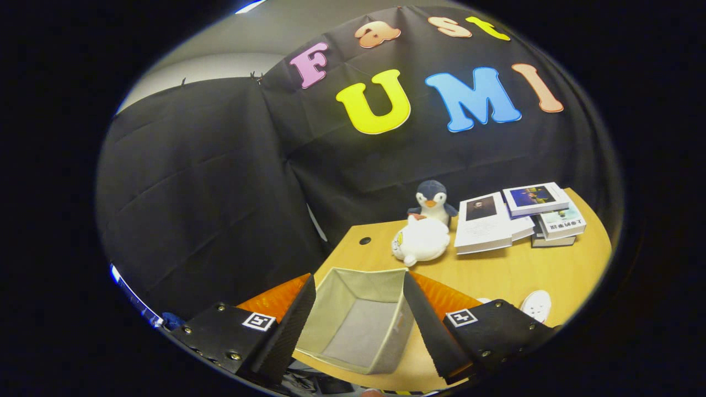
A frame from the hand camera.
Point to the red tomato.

no red tomato in this image

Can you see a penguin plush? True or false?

true

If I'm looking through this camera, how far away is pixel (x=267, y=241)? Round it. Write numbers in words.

eighty-four centimetres

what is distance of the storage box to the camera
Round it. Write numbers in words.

thirty-eight centimetres

